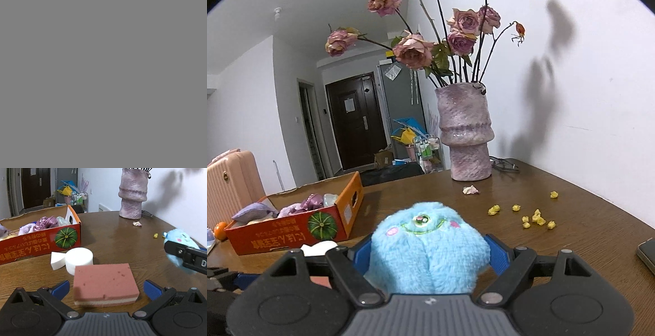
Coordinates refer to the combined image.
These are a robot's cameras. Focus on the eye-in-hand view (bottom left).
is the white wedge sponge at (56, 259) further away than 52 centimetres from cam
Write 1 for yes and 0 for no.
0
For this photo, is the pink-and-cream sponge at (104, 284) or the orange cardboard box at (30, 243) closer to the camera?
the pink-and-cream sponge
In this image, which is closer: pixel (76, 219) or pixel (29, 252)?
pixel (29, 252)
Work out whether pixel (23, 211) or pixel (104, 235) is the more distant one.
pixel (23, 211)
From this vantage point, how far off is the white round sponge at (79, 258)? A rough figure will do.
roughly 23 centimetres
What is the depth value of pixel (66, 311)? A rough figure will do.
roughly 6 centimetres
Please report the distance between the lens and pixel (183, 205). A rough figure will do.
roughly 44 centimetres
